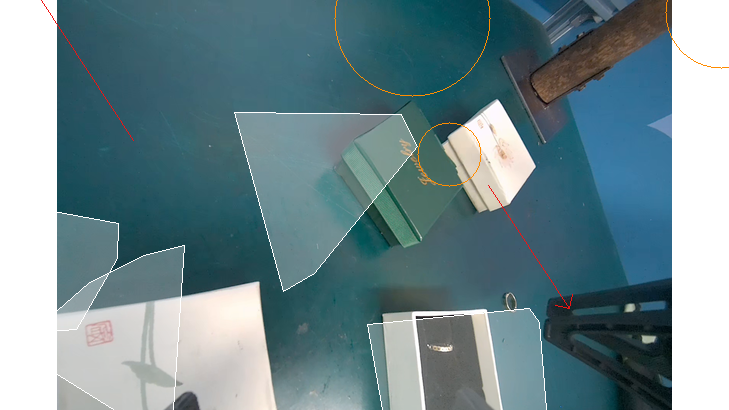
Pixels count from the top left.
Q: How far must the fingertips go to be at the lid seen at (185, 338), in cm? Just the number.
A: 7.1
